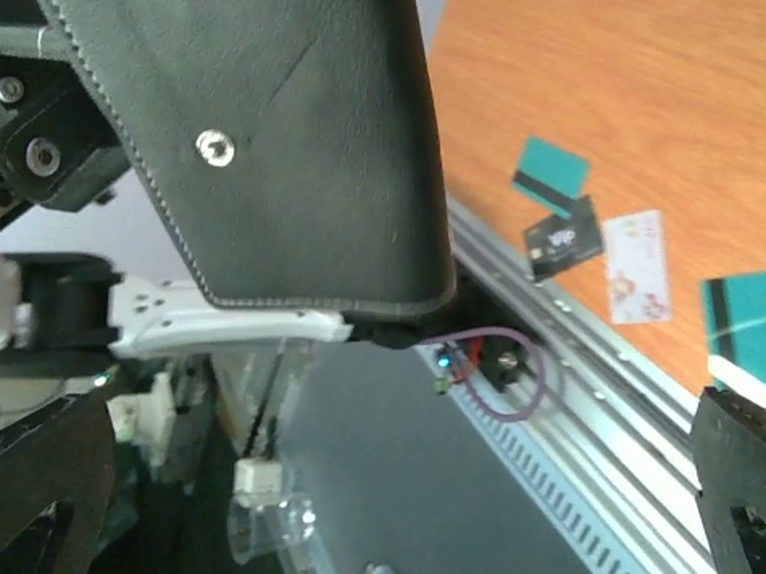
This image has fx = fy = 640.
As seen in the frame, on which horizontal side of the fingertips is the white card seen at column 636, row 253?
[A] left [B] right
[B]
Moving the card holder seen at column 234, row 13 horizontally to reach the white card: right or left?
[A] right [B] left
[A]
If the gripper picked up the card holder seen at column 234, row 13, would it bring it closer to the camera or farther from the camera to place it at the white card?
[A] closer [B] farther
[B]
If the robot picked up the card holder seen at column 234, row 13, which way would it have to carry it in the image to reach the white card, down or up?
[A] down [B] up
[A]
